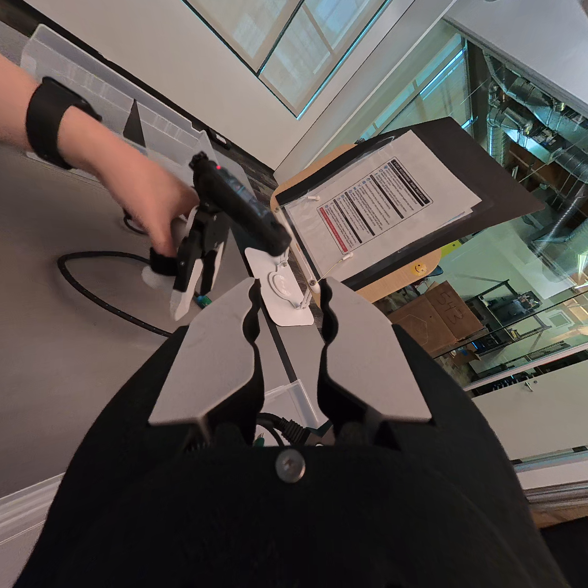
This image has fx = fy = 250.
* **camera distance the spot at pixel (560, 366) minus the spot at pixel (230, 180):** 3.13 m
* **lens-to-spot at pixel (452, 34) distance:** 2.62 m
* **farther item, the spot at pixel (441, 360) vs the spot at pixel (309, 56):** The spot at pixel (441, 360)
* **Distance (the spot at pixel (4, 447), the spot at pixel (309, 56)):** 3.70 m
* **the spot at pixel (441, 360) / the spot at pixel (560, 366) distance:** 1.45 m
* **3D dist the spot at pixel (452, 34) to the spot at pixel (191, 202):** 3.97 m
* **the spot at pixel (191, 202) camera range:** 0.28 m
